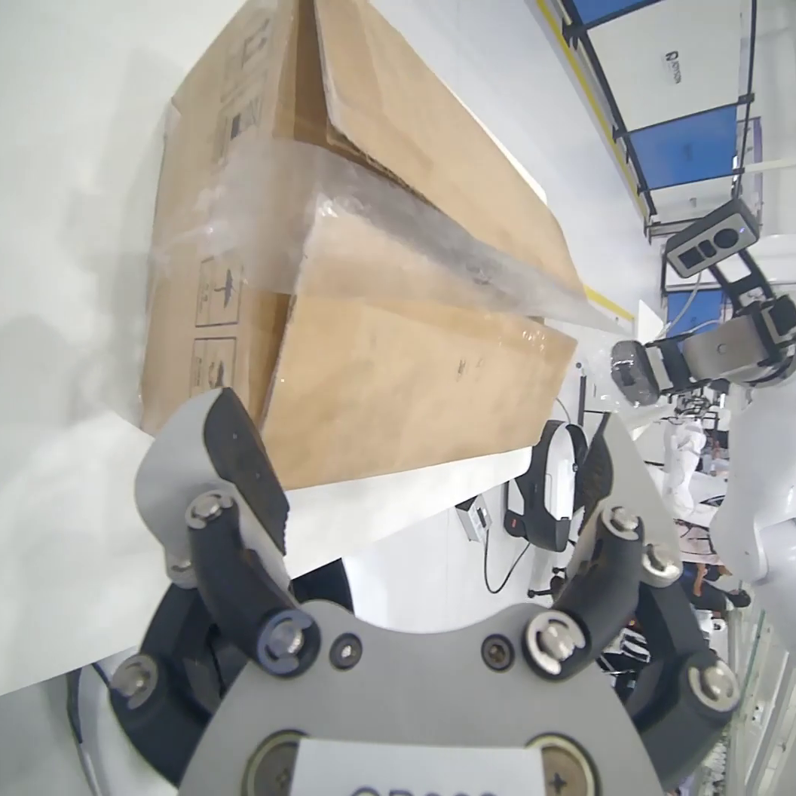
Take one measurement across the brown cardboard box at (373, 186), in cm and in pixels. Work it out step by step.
Actual span ≈ 23.0 cm
Edges: (351, 478), (386, 23)
Span in the image = √((386 − 351)² + (478 − 23)²) = 456 px
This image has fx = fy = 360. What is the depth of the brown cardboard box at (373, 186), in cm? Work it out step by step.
Distance from the camera = focal length × actual span ÷ span in the image = 360 × 23.0 ÷ 456 = 18.2 cm
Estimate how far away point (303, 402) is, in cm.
14.7
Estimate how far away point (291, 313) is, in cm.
12.9
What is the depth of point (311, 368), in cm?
14.4
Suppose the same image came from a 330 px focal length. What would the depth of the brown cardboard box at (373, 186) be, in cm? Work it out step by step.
Distance from the camera = focal length × actual span ÷ span in the image = 330 × 23.0 ÷ 456 = 16.6 cm
